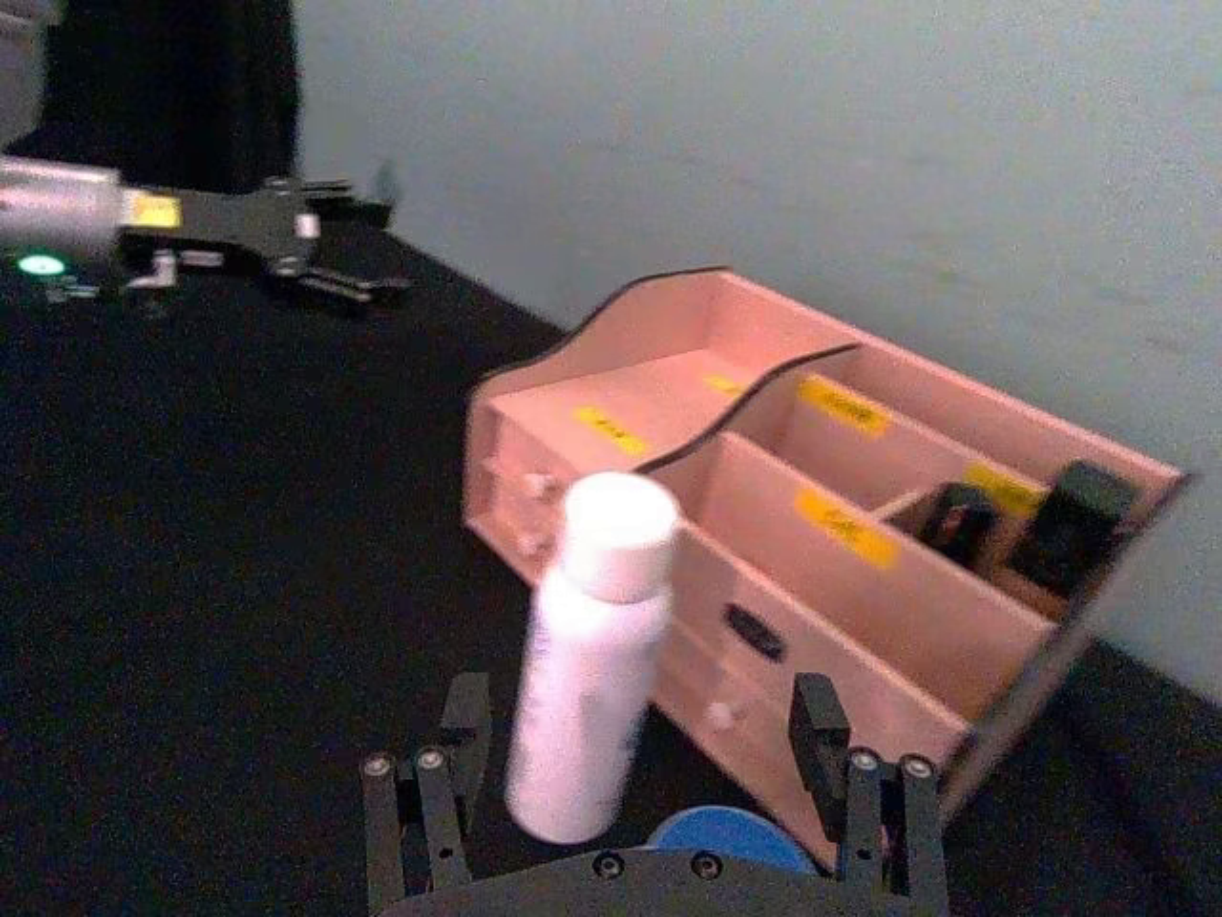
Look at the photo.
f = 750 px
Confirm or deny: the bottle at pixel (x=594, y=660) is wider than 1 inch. Yes.
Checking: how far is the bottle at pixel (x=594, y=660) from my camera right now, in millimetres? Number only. 227
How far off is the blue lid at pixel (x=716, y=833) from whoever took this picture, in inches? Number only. 9.3
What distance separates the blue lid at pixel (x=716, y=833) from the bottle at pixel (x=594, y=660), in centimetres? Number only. 7.1
